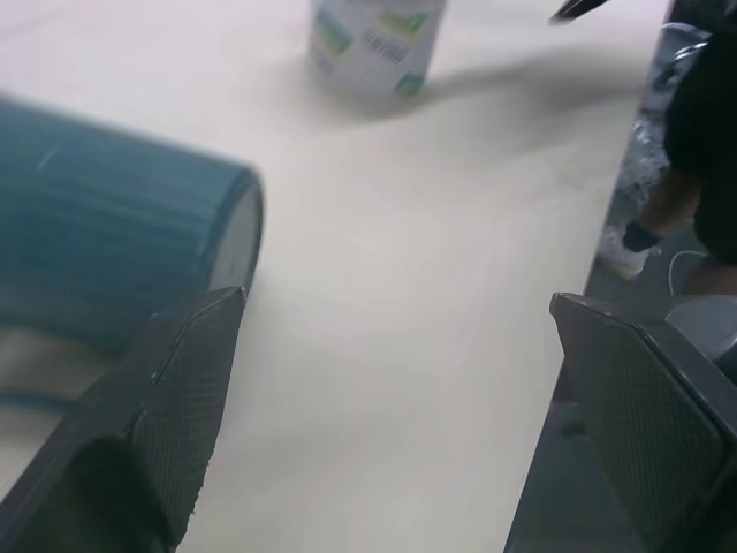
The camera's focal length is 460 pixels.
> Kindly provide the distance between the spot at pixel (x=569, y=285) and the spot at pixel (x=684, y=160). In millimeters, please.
roughly 894 millimeters
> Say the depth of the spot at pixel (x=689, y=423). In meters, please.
roughly 0.060 meters
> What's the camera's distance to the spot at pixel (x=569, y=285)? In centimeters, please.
roughly 22.6 centimeters
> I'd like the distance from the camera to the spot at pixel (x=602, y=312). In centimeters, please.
roughly 8.2 centimeters
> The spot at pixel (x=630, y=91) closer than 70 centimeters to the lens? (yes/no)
yes
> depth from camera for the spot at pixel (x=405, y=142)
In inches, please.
roughly 10.8 inches
